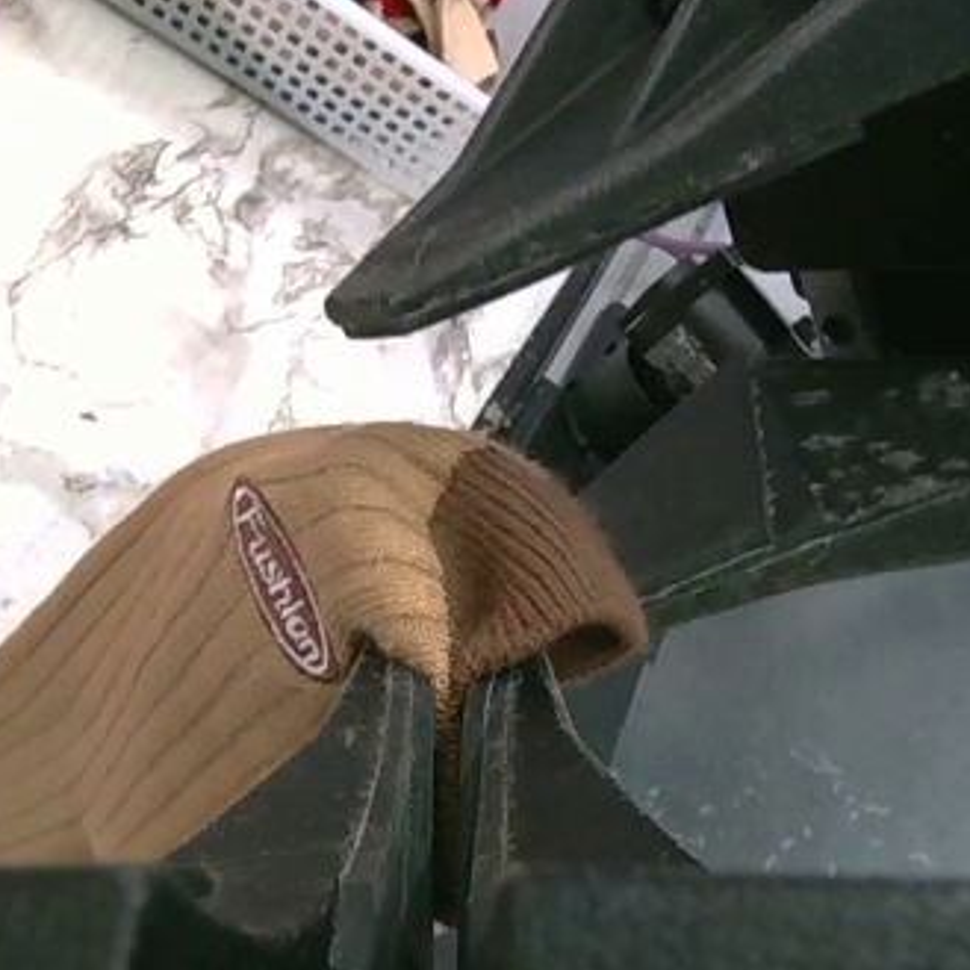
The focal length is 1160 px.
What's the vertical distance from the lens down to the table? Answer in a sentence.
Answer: The lens's height over the table is 0.423 meters.
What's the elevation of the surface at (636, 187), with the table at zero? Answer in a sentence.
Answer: Relative to the table, the height of the surface at (636, 187) is 0.357 meters.
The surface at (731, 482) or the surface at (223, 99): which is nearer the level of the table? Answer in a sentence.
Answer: Of the surface at (731, 482) and the surface at (223, 99), the surface at (223, 99) is lower.
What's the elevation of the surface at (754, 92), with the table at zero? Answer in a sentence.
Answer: Relative to the table, the height of the surface at (754, 92) is 0.370 meters.
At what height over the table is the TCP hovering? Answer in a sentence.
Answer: The tool tip's height over the table is 0.304 meters.
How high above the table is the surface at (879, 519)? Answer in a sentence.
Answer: The surface at (879, 519) is 0.341 meters above the table.
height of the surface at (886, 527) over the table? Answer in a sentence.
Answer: Measured up from the table, the surface at (886, 527) is at 0.341 meters.
